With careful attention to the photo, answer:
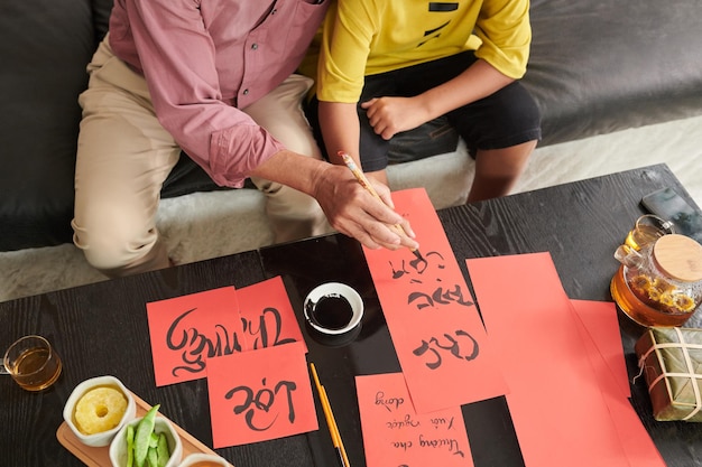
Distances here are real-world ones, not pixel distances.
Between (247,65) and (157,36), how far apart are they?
25 cm

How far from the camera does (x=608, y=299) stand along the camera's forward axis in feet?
3.23

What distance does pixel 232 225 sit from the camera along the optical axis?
66.3 inches

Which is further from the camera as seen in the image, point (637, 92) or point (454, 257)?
point (637, 92)

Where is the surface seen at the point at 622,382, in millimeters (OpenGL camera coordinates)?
(436, -239, -895)

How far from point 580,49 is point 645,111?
0.27 m

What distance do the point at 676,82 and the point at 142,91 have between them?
148 centimetres

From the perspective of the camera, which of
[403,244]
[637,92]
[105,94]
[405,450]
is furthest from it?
[637,92]

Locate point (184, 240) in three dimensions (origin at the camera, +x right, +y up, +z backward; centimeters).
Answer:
(-49, -2, -164)

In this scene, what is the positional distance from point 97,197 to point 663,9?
1.71 meters

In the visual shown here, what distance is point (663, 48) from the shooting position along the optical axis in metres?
1.64

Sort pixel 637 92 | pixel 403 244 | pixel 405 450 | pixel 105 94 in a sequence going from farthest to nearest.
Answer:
pixel 637 92
pixel 105 94
pixel 403 244
pixel 405 450

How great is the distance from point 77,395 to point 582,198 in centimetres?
96

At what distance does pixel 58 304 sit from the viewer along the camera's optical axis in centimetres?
95

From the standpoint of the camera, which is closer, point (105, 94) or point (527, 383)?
point (527, 383)

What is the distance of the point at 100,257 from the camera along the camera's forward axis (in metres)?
1.29

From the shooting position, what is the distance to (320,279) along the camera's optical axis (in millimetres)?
985

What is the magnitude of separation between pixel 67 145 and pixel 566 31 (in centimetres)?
142

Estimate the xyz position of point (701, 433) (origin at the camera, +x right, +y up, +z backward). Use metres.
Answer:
(0.53, -0.31, -0.85)

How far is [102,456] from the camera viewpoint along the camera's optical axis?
0.78 meters

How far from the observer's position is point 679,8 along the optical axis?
5.66 ft

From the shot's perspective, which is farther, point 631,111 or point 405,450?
point 631,111

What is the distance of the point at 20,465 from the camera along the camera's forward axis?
31.4 inches
